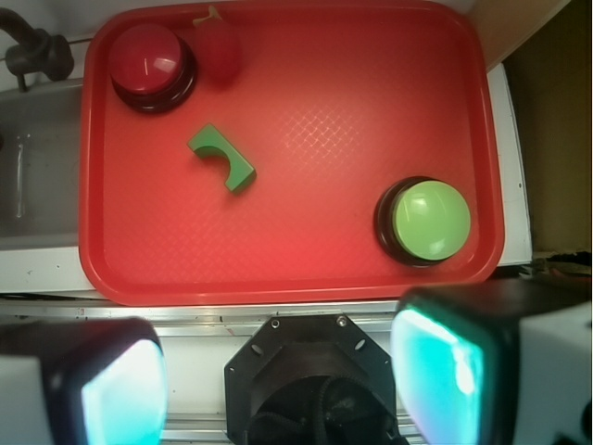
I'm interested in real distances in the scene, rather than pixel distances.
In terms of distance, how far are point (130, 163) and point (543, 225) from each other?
0.426m

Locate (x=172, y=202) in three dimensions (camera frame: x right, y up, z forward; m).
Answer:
(-0.108, 0.024, 0.300)

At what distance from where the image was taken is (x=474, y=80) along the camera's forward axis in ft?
0.980

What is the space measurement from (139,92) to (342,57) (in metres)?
0.208

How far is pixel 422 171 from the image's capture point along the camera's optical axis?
302mm

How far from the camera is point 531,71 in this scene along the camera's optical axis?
290 millimetres

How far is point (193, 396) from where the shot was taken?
286mm

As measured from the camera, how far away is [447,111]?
1.007 ft

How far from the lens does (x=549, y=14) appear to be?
0.212 m

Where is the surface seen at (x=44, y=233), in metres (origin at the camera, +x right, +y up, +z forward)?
(-0.250, -0.006, 0.306)

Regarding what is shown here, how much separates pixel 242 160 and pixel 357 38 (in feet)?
0.602

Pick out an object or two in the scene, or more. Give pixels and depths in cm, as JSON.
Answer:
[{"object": "red toy fruit", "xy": [220, 48], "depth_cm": 27.9}, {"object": "green arch block", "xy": [225, 153], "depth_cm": 27.8}, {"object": "counter", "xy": [195, 357], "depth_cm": 28.9}, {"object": "pale green button", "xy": [428, 221], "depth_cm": 26.2}, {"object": "red tray", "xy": [306, 269], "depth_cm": 29.6}]

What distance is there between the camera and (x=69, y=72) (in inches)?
12.64

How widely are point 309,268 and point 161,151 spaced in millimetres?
188

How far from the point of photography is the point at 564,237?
0.274 meters
